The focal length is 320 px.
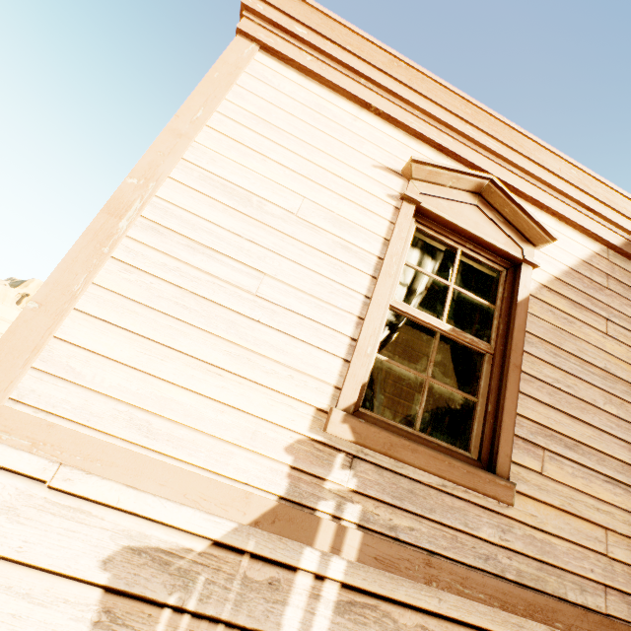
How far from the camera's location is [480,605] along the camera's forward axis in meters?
1.78

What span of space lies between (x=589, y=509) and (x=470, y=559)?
1012 millimetres

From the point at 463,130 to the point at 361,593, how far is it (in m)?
3.39

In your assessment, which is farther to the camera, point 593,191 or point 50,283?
point 593,191

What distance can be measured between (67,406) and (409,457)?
182cm

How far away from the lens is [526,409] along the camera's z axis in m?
2.23

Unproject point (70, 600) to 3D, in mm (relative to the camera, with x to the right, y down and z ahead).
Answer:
(-1033, 1203, 1330)

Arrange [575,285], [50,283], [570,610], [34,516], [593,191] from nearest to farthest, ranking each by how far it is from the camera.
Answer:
[34,516] → [50,283] → [570,610] → [575,285] → [593,191]

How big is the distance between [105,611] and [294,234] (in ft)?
6.93

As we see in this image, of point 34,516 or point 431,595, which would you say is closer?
point 34,516

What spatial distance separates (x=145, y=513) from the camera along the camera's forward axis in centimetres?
148

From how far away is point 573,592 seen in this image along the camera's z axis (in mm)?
1948

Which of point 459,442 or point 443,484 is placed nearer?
point 443,484

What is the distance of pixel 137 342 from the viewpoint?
168cm

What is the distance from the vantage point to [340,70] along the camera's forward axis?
2.58m

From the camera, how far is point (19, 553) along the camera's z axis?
133cm

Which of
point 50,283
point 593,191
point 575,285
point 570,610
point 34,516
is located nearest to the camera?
point 34,516

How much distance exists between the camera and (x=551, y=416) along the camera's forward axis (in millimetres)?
2277

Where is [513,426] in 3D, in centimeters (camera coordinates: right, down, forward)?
(134, 75, 213)

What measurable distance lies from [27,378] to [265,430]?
1.17 m

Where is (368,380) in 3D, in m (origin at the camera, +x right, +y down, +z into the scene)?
(0.35, 0.43, 2.09)

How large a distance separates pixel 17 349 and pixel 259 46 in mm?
2666

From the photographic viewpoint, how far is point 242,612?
1476 millimetres
